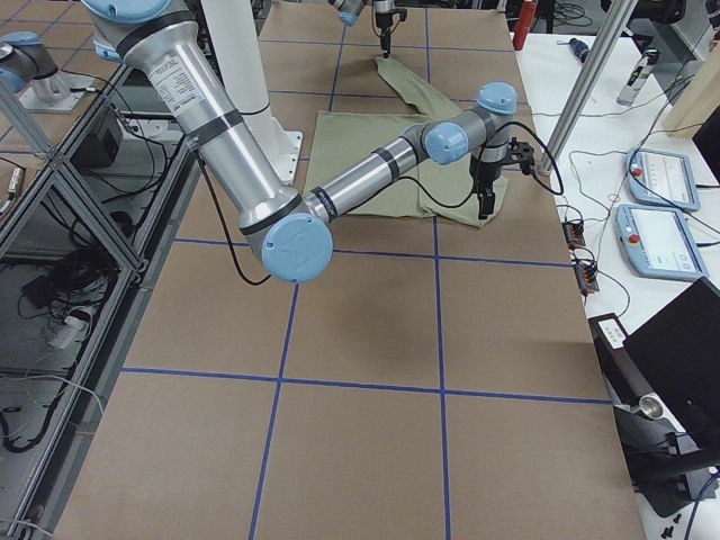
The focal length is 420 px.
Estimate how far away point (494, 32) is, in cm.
204.6
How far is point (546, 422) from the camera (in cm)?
96.7
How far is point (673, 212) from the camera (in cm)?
145.2
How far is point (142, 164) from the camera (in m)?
2.525
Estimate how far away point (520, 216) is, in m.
1.340
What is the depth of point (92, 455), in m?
0.928
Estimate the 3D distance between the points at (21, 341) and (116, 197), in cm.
89.4
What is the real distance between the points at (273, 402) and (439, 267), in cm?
59.0
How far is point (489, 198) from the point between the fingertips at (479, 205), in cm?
11.6
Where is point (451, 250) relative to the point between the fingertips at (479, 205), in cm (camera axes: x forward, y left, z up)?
19.4, 2.9, -10.9
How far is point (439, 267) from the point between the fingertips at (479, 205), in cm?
23.7
